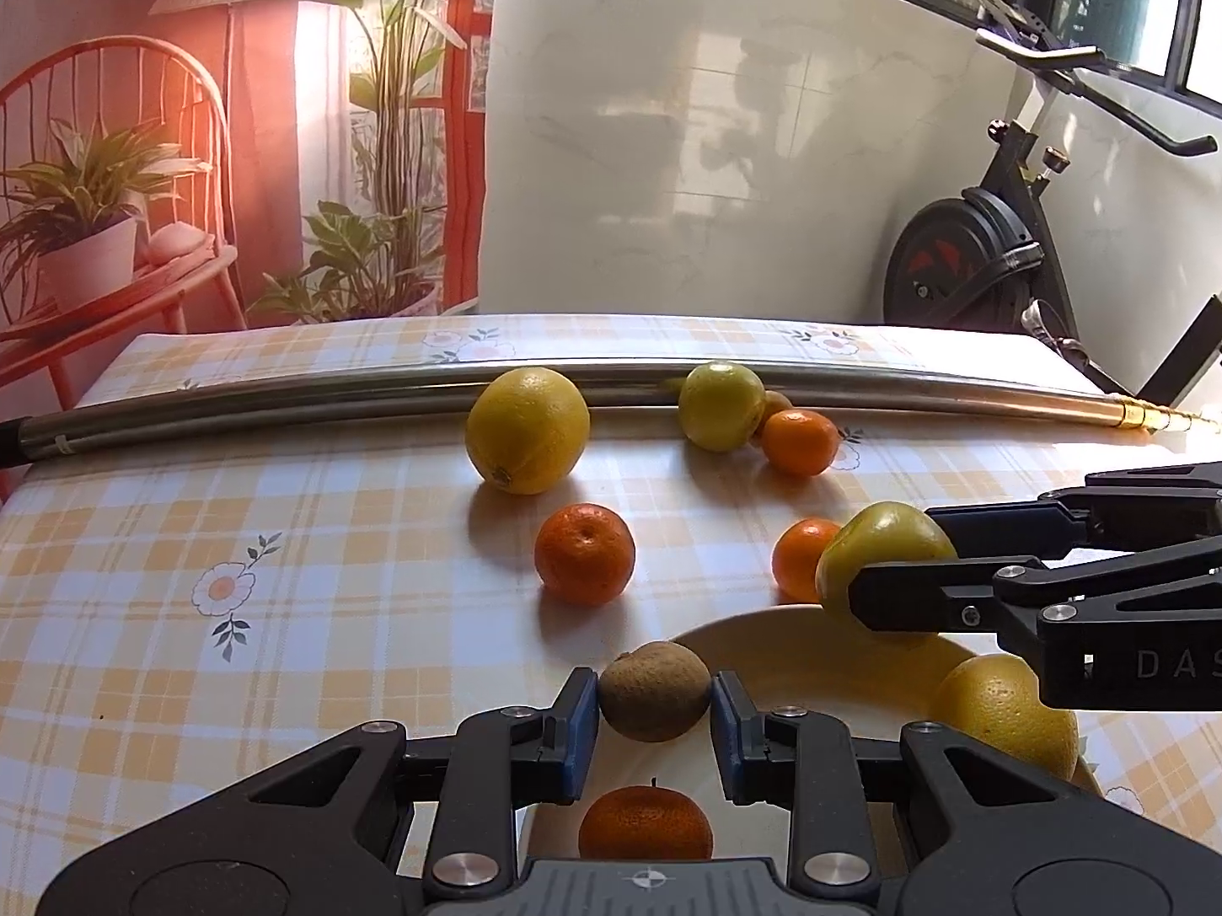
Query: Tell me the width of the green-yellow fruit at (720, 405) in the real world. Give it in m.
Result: 0.045 m
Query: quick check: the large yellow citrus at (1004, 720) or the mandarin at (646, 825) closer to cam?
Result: the mandarin
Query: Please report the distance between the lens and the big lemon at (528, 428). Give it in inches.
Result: 10.3 in
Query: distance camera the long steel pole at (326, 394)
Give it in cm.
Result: 30.3 cm
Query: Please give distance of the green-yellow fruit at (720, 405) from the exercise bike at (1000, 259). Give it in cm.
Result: 106.3 cm
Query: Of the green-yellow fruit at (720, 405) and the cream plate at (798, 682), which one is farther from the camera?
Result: the green-yellow fruit
